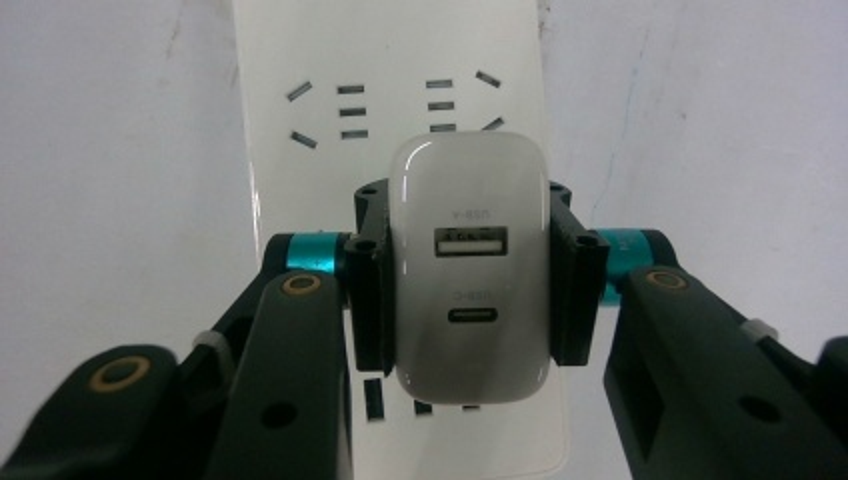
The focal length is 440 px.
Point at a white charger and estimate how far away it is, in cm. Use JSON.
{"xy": [469, 217], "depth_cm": 8.9}
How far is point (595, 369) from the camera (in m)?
0.161
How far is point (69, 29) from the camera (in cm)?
14.4
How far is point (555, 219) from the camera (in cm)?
9.4
